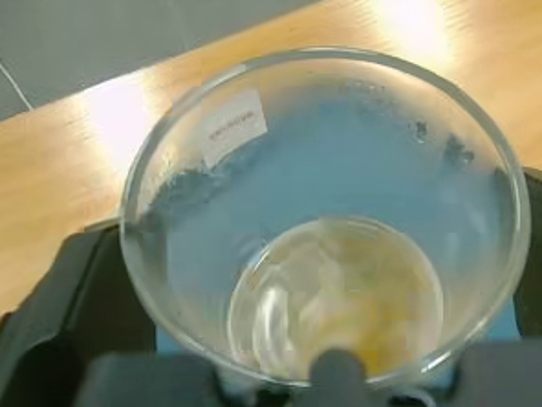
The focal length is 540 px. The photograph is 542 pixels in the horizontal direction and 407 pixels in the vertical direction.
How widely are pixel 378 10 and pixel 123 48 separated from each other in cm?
128.3

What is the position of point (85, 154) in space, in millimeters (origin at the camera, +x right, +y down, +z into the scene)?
(-84, -22, 262)

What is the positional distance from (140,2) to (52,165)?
4.504 feet

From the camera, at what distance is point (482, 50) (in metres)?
0.242

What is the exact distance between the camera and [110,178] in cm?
25.2

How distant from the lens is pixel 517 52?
23.7 centimetres

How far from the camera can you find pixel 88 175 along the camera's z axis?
0.840 ft

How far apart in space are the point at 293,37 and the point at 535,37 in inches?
4.42

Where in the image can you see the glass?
(325, 220)

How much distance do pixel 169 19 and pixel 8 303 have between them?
52.76 inches

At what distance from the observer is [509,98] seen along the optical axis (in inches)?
8.91

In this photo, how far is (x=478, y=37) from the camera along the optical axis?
0.805 ft

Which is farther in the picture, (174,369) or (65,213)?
(65,213)

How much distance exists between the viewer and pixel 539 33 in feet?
0.784

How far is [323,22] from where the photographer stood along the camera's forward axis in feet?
0.889

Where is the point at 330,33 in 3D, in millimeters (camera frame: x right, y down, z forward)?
(29, -82, 267)
